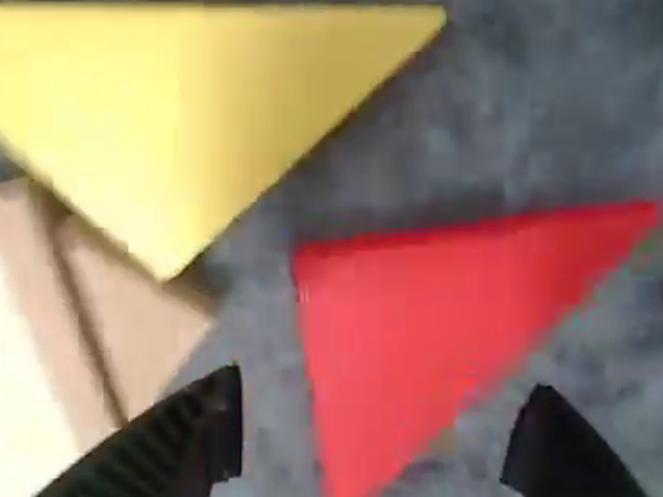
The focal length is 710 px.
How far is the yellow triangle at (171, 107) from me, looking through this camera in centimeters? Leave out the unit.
12.0
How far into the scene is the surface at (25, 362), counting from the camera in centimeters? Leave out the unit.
14.3
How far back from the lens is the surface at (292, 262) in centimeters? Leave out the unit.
14.3
